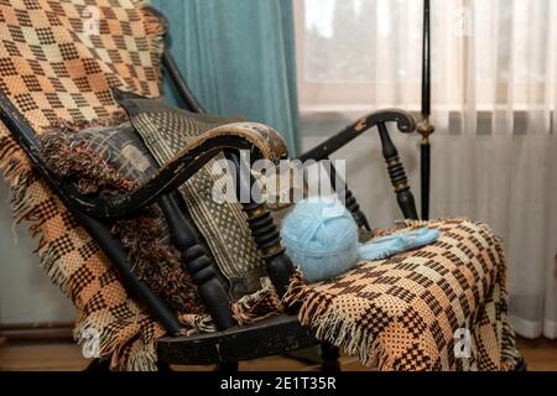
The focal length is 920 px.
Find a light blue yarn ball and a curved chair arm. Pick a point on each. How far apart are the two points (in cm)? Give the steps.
Light blue yarn ball: at (321, 238), depth ≈ 172.9 cm
Curved chair arm: at (182, 167), depth ≈ 161.7 cm
Offset across the image ≈ 28.0 cm
Depth offset = 172.9 - 161.7 = 11.2 cm
Total distance = sqrt(offset across the image^2 + depth offset^2) = sqrt(28.0^2 + 11.2^2) = 30.2 cm
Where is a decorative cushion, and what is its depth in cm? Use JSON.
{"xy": [198, 187], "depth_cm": 183.4}
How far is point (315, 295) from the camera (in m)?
1.615
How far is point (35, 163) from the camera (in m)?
1.771
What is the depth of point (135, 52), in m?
2.205
